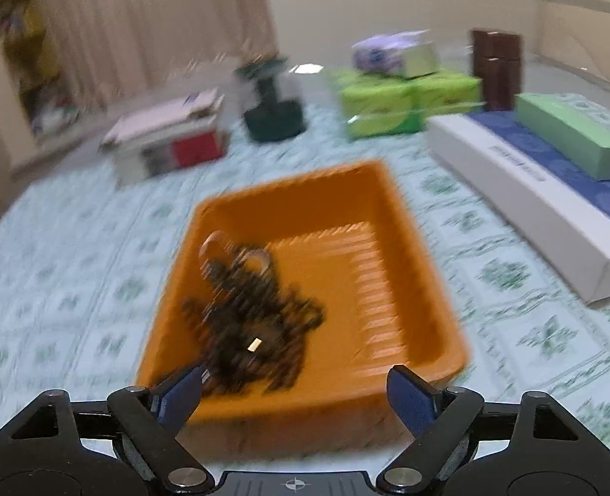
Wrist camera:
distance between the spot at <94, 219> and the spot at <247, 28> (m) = 1.713
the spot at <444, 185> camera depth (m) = 0.443
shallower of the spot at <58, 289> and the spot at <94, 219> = spot at <58, 289>
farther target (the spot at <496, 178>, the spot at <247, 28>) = spot at <247, 28>
